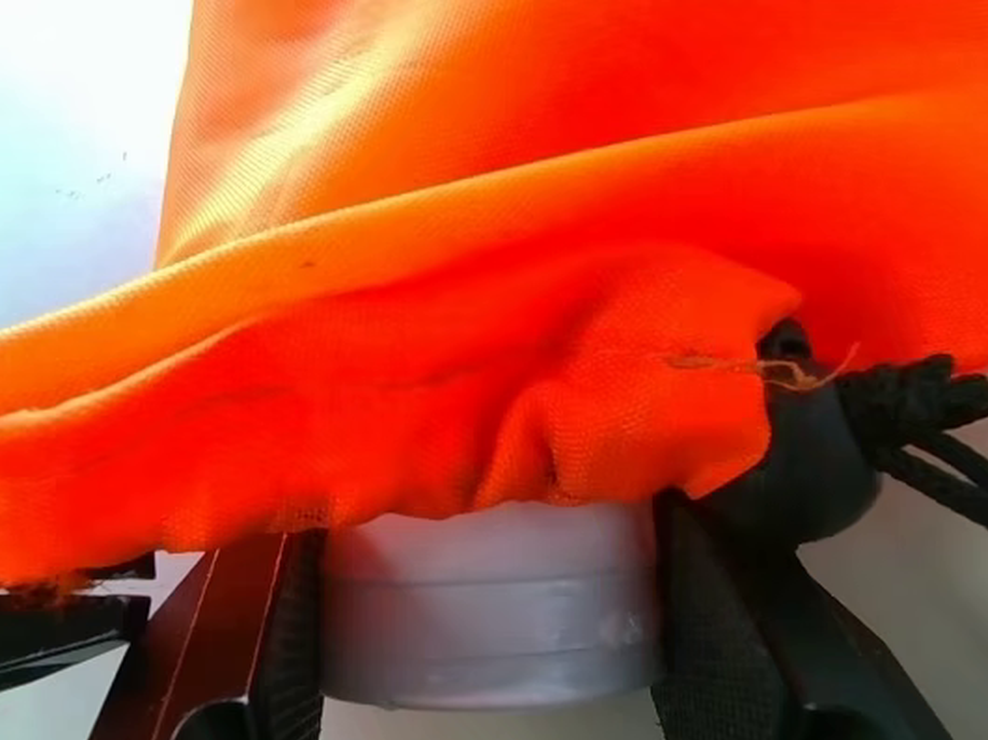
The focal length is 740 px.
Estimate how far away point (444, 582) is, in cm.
7.2
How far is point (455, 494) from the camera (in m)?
0.069
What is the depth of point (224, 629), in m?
0.066
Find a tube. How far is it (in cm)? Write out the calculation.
Pixel: (487, 604)
Opposite edges: (325, 609), (657, 604)
Size in the image = √((657 − 325)² + (609 − 604)²) = 332 px
Actual size ≈ 3.5 cm
Depth = focal length × actual size ÷ size in the image = 740 × 3.5 ÷ 332 = 7.8 cm
